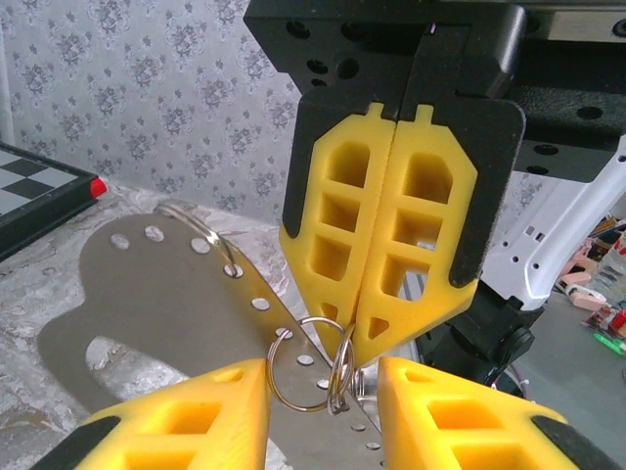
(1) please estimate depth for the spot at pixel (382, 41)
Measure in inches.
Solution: 3.7 inches
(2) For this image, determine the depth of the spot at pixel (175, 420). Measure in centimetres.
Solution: 7.1 centimetres
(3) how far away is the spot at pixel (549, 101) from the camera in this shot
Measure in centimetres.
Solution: 10.1 centimetres
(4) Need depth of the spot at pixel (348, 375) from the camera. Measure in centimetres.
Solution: 9.9 centimetres
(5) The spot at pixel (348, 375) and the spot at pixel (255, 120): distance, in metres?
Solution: 0.606 metres
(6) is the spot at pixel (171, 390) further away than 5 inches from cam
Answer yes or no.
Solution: No
